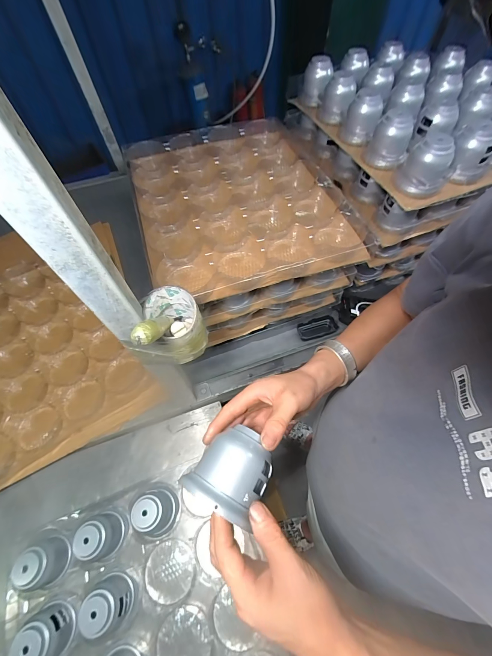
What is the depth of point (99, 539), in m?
0.505
